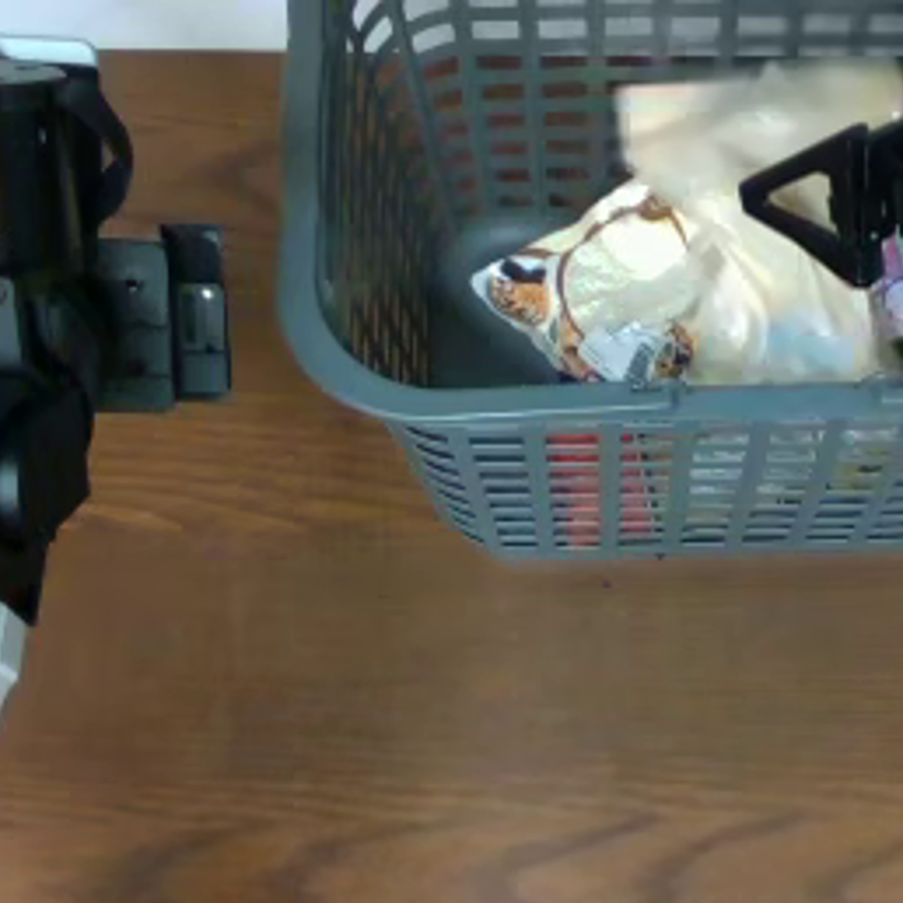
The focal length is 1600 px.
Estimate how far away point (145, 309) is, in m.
0.590
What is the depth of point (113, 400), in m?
0.602
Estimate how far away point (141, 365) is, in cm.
59.8
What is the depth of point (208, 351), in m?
0.622
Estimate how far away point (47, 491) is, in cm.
44.7
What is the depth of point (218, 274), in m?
0.616
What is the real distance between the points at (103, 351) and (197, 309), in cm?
7.1
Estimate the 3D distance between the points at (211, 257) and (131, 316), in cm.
4.3
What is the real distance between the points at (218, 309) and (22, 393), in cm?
18.2
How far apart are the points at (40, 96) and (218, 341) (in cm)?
16.6
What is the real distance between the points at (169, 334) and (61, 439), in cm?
15.1
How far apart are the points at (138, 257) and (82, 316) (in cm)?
5.5
